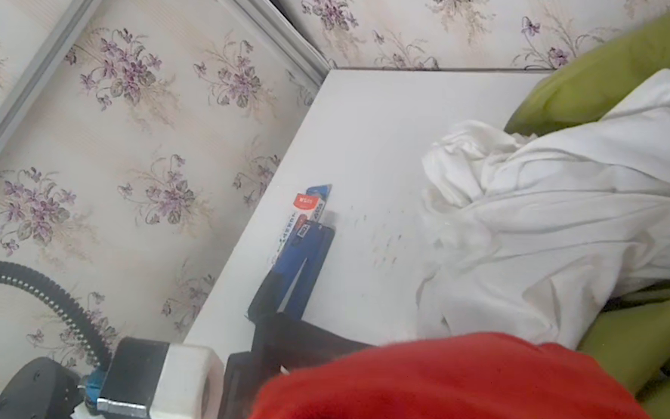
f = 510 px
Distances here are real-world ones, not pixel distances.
Checking: how far is the point at x=180, y=90 from the point at x=342, y=118?
About 0.262 m apart.
Checking: how far is the point at x=137, y=8 from the point at x=535, y=198?
About 0.594 m apart.
Checking: how far is the point at x=498, y=174 from the point at x=622, y=252?
About 0.099 m apart.
Please tell me the depth of the point at x=622, y=252 as seen from the camera.
0.381 m or so.
Looking at this photo, what's the depth of the point at x=137, y=8?
Roughly 0.701 m.
farther from camera: the point at x=535, y=198 or the point at x=342, y=118?
I'd go with the point at x=342, y=118.
quick q: the point at x=180, y=90 under 0.6 m from the cam?
nope
